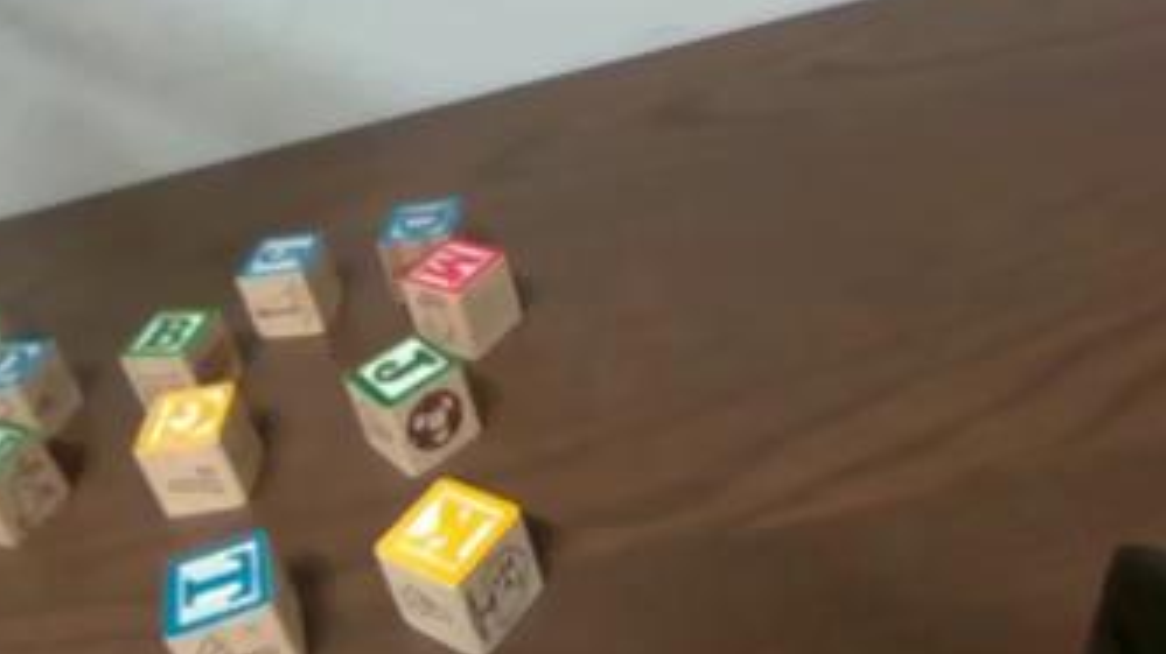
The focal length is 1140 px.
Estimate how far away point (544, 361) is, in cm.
40.7
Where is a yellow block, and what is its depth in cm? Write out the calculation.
Position in the image: (453, 526)
Edges: (417, 568), (480, 493)
Size in the image = √((480 - 417)² + (568 - 493)²) = 98 px
Physical size ≈ 2.7 cm
Distance = focal length · physical size / size in the image = 1140 · 2.7 / 98 = 31.4 cm
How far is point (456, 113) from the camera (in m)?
0.611
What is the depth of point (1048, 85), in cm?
48.8
